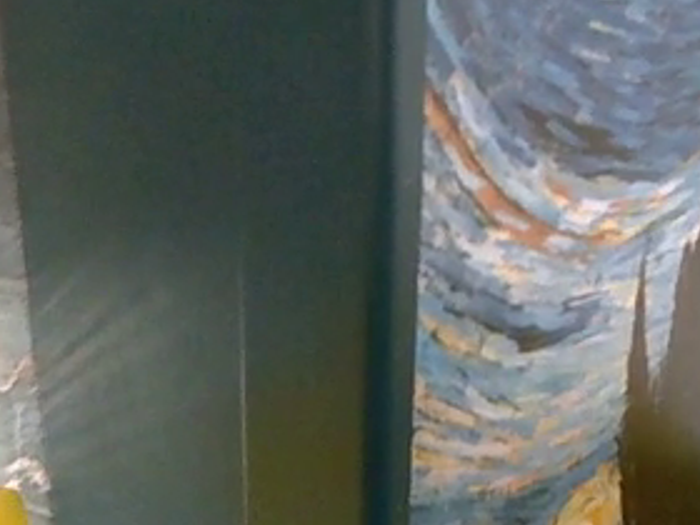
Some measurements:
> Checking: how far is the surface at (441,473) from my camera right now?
Approximately 6.7 centimetres.
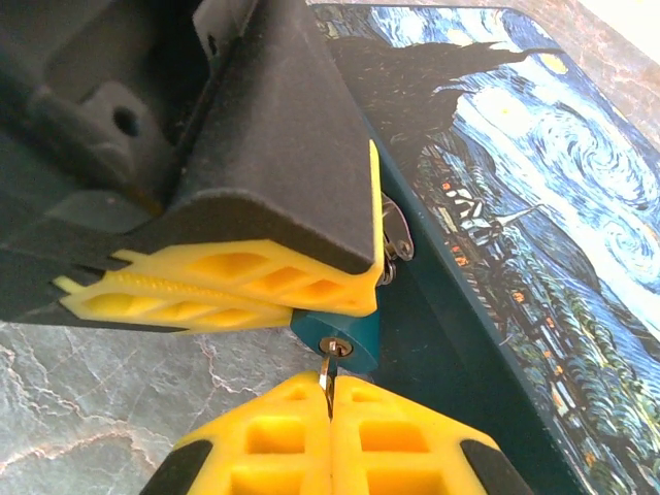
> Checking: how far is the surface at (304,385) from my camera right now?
Approximately 8.5 centimetres.
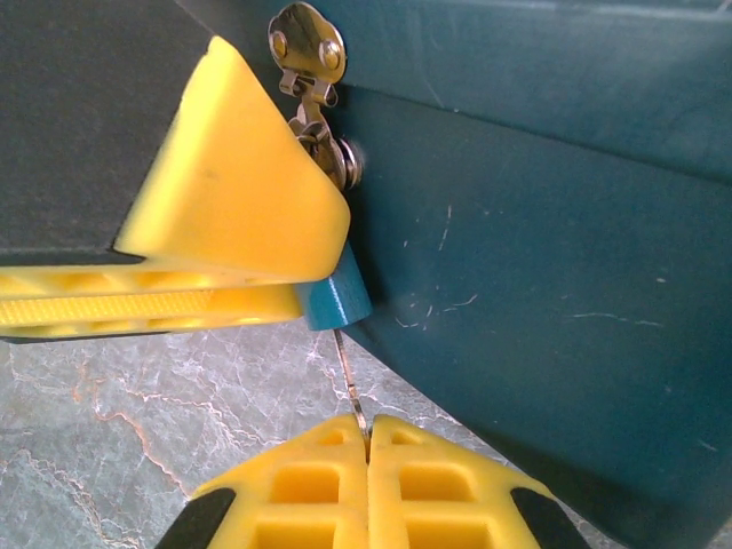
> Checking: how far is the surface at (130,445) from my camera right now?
Approximately 23.6 centimetres.
